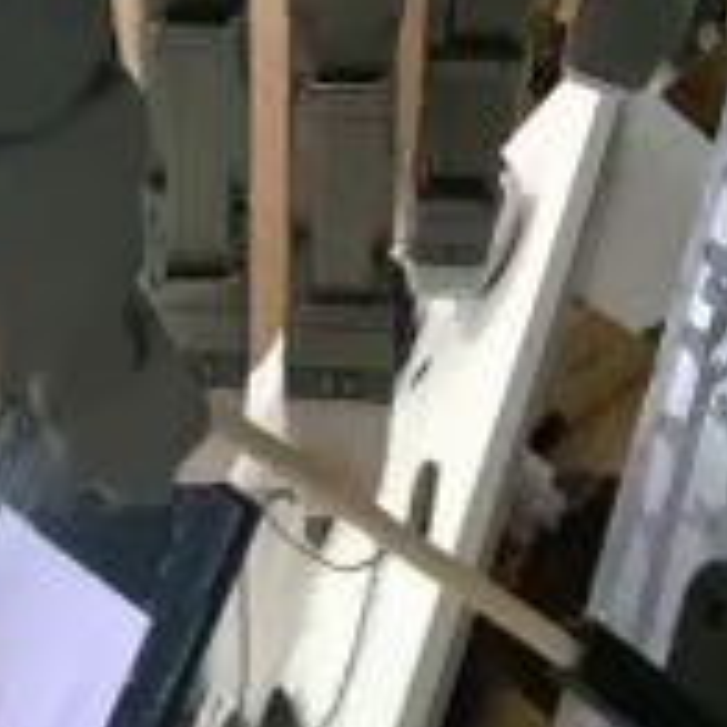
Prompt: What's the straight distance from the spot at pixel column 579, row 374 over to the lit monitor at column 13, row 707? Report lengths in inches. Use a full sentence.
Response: The real-world distance between the spot at pixel column 579, row 374 and the lit monitor at column 13, row 707 is approximately 65.4 in.

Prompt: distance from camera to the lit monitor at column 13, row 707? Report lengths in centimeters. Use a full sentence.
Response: The lit monitor at column 13, row 707 is at a depth of 79.4 cm.

